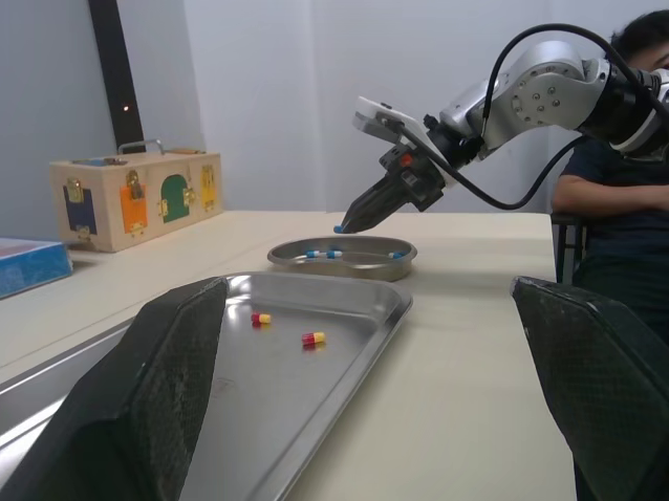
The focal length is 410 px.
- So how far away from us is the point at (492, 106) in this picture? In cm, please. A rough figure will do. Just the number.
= 35
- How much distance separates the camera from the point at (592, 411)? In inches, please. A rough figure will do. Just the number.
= 3
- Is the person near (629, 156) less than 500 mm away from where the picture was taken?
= yes
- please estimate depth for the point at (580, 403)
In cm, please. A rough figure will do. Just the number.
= 8
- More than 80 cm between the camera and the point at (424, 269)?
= no
